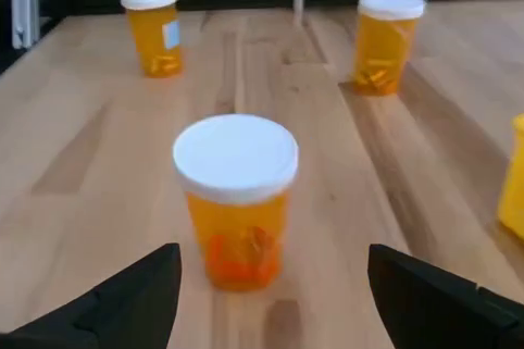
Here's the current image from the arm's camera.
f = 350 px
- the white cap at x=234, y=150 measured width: 43 mm.
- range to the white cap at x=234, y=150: 125 mm.
